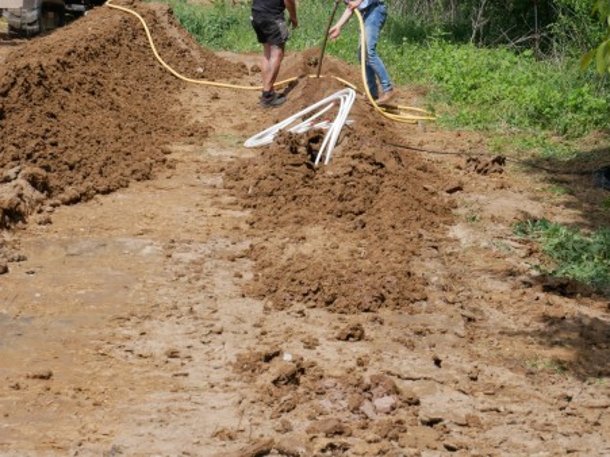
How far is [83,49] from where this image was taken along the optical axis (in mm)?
12995

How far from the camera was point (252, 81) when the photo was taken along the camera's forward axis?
1572cm

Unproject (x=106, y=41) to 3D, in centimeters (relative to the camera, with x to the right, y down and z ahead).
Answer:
(-261, -246, 1422)

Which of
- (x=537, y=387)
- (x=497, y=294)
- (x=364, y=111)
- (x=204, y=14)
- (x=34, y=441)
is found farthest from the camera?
(x=204, y=14)

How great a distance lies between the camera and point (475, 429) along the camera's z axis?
17.7 ft

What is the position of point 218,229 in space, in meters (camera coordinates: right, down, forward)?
(-0.68, 0.01, 8.57)

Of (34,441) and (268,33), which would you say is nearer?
(34,441)

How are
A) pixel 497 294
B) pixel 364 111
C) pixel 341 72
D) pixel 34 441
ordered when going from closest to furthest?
pixel 34 441 → pixel 497 294 → pixel 364 111 → pixel 341 72

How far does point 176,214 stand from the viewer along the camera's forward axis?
29.2ft

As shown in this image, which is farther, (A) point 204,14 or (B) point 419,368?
(A) point 204,14

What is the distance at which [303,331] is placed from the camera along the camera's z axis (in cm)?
655

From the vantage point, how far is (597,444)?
5.29 meters

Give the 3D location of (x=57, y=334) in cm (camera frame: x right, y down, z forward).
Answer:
(-144, 62, 629)

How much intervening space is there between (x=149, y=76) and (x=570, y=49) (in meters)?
5.53

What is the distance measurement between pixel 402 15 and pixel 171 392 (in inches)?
618

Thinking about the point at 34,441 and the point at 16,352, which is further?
the point at 16,352

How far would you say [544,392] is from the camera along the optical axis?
5.85 meters

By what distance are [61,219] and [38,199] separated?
0.38 metres

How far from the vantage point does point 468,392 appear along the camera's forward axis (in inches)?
229

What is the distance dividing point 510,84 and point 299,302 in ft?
25.0

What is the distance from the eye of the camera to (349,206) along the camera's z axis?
28.9ft

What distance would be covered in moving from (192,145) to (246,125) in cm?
113

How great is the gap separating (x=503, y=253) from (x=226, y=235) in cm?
211
